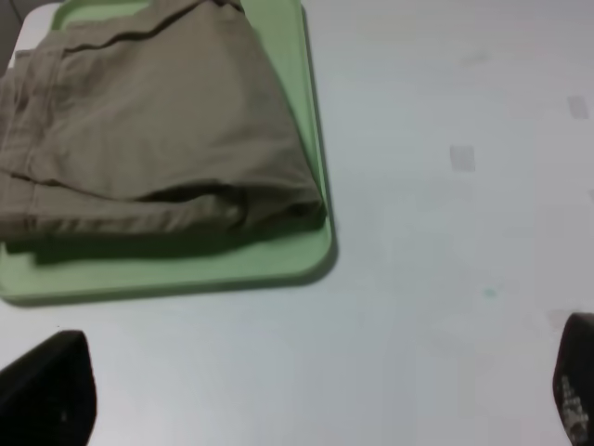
At which pixel can you see the tray, and how far away, in m? Write "n/a" for anything that's not in the picture.
(306, 252), 0.427 metres
which one closer to camera, the surface at (96, 376) or the surface at (94, 105)? Answer in a sentence.
The surface at (96, 376) is closer.
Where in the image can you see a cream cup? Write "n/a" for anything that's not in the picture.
n/a
